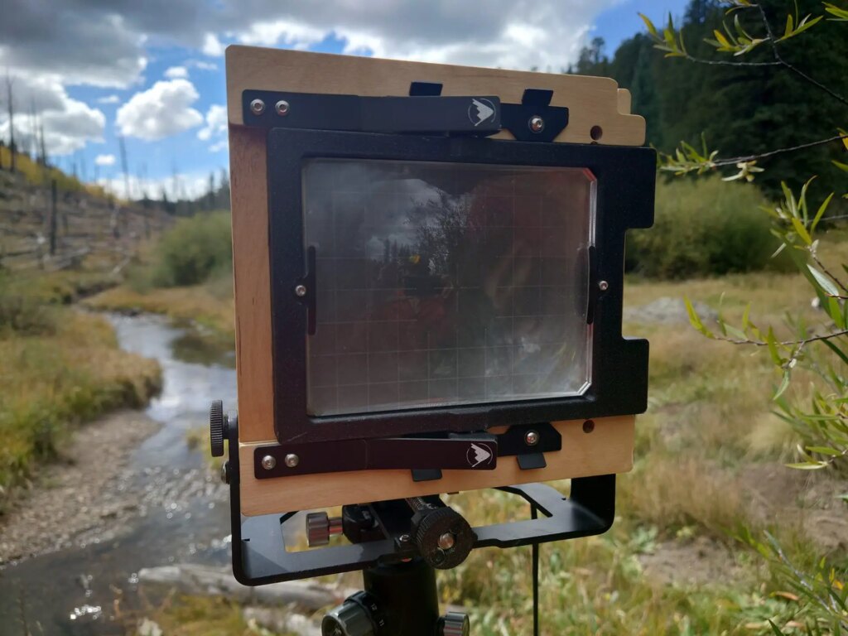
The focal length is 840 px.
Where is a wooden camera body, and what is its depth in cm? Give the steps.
Position in the image: (430, 277)
Endpoints: (426, 493), (430, 66)
Apparent size = √((430 − 426)² + (493 − 66)²) = 427 px
Physical size ≈ 16.9 cm
Distance = focal length × physical size / apparent size = 840 × 16.9 / 427 = 33.2 cm
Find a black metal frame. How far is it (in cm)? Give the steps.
Position in the image: (387, 551)
Endpoints: (235, 543), (611, 513)
Apparent size = √((611 − 235)² + (543 − 513)²) = 377 px
Physical size ≈ 16.4 cm
Distance = focal length × physical size / apparent size = 840 × 16.4 / 377 = 36.5 cm
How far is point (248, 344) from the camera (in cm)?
31.7
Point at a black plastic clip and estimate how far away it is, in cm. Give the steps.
Position in the image: (534, 117)
Endpoints: (500, 116), (567, 118)
Apparent size = √((567 − 500)² + (118 − 116)²) = 67 px
Physical size ≈ 2.7 cm
Distance = focal length × physical size / apparent size = 840 × 2.7 / 67 = 33.9 cm
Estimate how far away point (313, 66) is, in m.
0.309
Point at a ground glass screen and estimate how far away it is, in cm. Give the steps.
Position in the image: (445, 283)
Endpoints: (315, 296), (585, 271)
Apparent size = √((585 − 315)² + (296 − 271)²) = 271 px
Physical size ≈ 11.0 cm
Distance = focal length × physical size / apparent size = 840 × 11.0 / 271 = 34.1 cm
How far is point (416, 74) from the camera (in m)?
0.319
